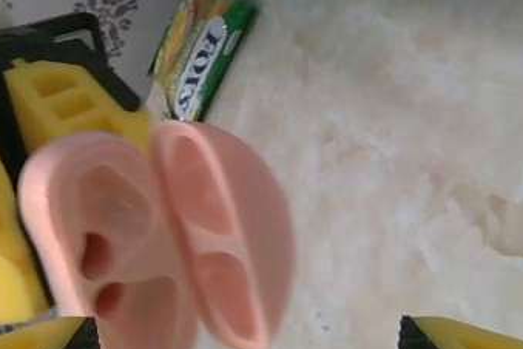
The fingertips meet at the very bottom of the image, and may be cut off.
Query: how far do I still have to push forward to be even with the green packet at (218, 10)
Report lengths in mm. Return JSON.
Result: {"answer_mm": 440}
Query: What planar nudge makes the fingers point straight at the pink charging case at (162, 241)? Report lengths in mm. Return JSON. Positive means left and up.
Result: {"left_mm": 16, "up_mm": 4}
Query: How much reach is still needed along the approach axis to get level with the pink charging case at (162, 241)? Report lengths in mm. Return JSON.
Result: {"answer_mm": 22}
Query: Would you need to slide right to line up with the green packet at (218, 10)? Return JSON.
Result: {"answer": false}
